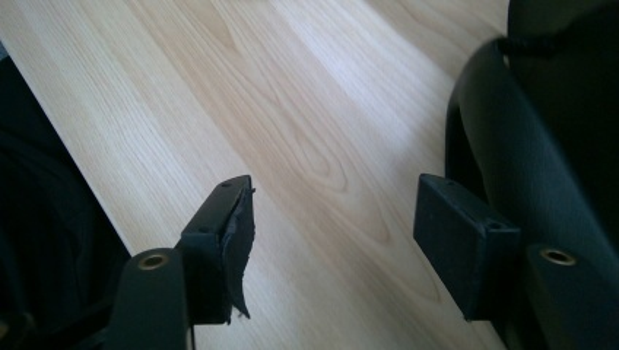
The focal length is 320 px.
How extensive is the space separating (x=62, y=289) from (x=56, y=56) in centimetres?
16.9

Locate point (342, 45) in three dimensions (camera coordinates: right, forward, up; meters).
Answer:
(0.022, 0.206, 0.084)

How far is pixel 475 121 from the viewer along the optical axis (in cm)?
12.4

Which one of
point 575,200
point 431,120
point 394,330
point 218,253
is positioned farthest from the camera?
point 431,120

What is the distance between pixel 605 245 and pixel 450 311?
0.319 feet

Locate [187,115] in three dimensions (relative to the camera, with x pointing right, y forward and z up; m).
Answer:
(-0.076, 0.198, 0.037)

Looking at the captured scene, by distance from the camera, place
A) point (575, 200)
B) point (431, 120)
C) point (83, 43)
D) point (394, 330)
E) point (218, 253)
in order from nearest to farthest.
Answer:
point (218, 253) < point (575, 200) < point (394, 330) < point (431, 120) < point (83, 43)

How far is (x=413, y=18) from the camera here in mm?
209

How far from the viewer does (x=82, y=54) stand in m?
0.212

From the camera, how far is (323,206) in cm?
18.1

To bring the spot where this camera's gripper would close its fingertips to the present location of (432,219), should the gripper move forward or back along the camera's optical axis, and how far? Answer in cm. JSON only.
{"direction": "back", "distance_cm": 2.2}

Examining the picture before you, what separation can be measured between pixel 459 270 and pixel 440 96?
0.144 m

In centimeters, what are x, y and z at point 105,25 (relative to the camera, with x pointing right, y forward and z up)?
(-14.0, 21.7, 10.3)

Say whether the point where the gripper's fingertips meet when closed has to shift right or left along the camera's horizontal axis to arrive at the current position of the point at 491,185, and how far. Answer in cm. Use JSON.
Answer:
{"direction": "right", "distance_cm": 5.6}

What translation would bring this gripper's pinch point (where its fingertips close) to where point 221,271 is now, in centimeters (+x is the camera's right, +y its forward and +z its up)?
(-2.8, -4.2, -1.5)

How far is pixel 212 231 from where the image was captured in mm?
70

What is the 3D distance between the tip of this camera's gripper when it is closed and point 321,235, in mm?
70

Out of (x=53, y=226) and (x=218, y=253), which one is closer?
(x=218, y=253)

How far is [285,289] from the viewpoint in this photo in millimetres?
171

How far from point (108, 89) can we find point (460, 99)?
8.21 inches

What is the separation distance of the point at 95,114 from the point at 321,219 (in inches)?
6.21

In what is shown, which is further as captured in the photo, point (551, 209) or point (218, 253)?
point (551, 209)

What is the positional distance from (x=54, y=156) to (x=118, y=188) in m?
0.147

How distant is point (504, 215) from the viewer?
104 millimetres

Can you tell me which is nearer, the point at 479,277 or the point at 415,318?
the point at 479,277

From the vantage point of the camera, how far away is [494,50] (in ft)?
0.451

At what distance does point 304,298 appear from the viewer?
169 mm
